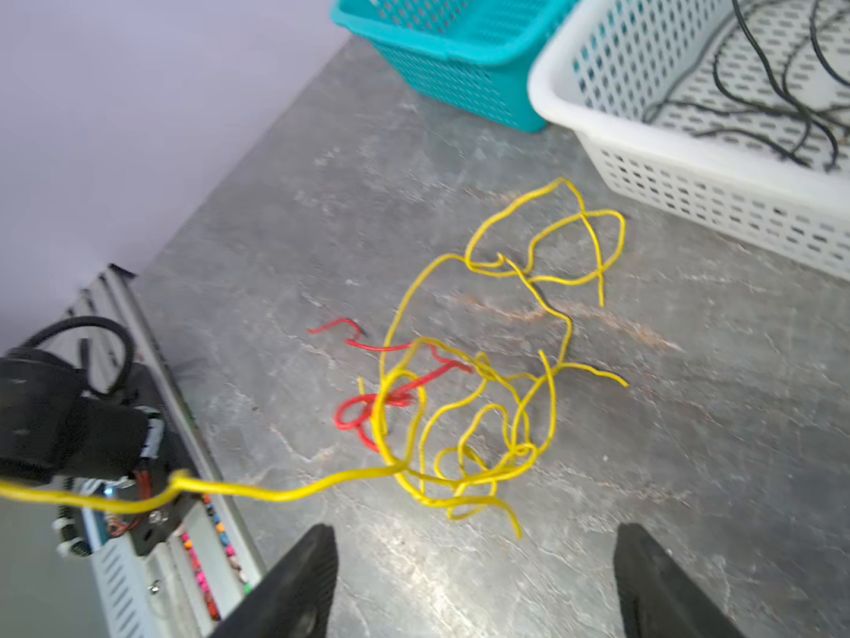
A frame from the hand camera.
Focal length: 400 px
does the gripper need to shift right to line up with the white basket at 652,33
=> Yep.
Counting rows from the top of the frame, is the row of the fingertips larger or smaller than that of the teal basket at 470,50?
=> Larger.
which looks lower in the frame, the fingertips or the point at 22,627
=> The point at 22,627.
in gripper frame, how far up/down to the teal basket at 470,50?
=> Up 0.118 m.
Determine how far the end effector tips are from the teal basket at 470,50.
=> 0.299 m.
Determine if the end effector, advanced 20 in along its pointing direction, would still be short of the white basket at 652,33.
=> Nope.
